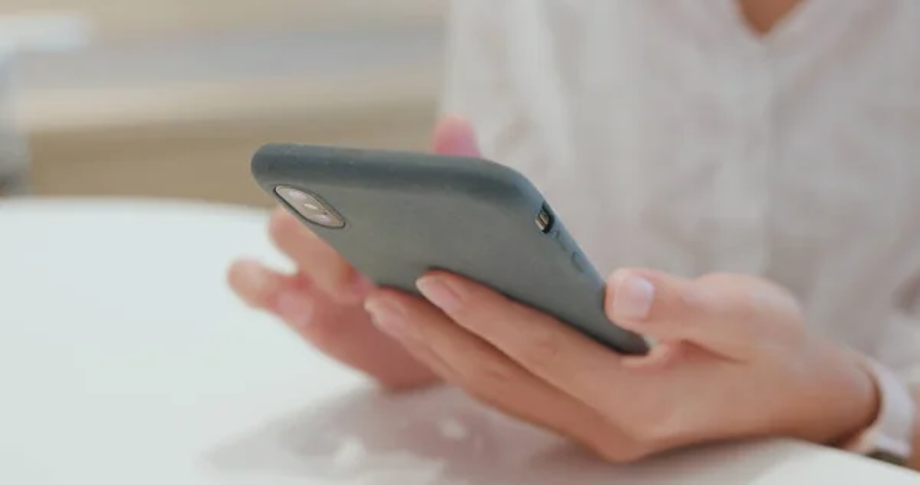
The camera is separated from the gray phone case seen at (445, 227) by 51.1 cm.
